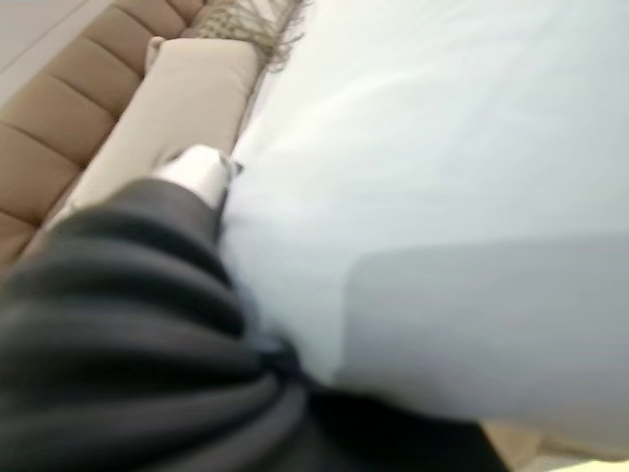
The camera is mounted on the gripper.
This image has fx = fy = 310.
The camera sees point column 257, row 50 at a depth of 89.4 cm.
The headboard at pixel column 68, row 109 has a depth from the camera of 81.2 cm.
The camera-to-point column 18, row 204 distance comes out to 68.1 cm.
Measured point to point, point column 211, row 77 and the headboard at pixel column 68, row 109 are 37.8 cm apart.
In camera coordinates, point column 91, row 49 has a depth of 91.0 cm.
